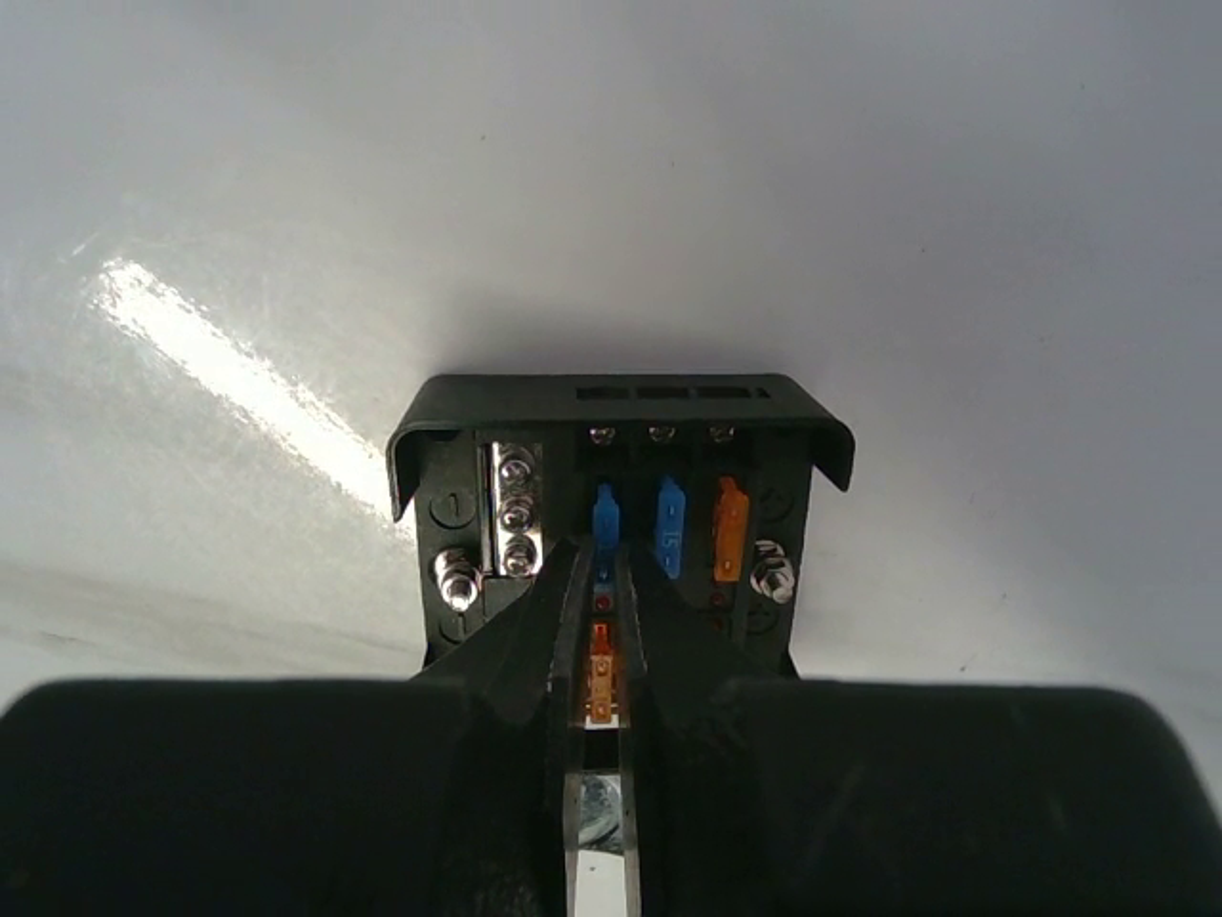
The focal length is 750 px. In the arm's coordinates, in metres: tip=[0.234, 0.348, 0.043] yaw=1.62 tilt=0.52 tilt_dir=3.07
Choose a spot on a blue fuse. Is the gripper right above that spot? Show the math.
Blue fuse: pixel (673, 501)
Where the gripper would land: (583, 492)
Offset right in the picture ~ 0.016 m
Offset up in the picture ~ 0.013 m
Picture right, in the arm's axes = (cos(yaw), sin(yaw)) = (cos(1.62), sin(1.62)) = (-0.049, 0.999)
Picture up, in the arm's axes = (-sin(yaw), cos(yaw)) = (-0.999, -0.049)
Move = offset right * picture right + offset up * picture up = 0.016 * (-0.049, 0.999) + 0.013 * (-0.999, -0.049) = (-0.014, 0.015) m
Goal = tip + move = (0.234, 0.348) + (-0.014, 0.015) = (0.220, 0.363) m
Length of the move = sqrt((-0.014)**2 + 0.015**2) = 0.021 m
Lined up (within 0.02 m)? 0.021 >= 0.02, so no
